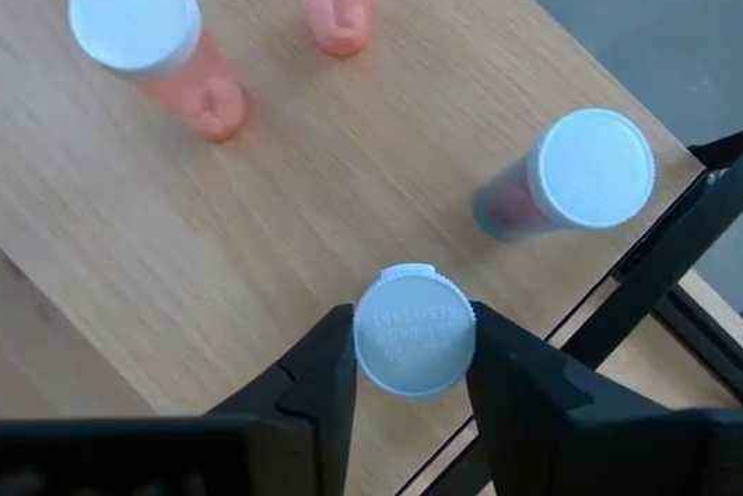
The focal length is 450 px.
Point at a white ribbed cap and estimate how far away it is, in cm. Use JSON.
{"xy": [135, 27], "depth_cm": 9.5}
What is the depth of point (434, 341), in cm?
9.4
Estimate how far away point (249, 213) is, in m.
0.157
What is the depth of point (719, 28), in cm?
105.8
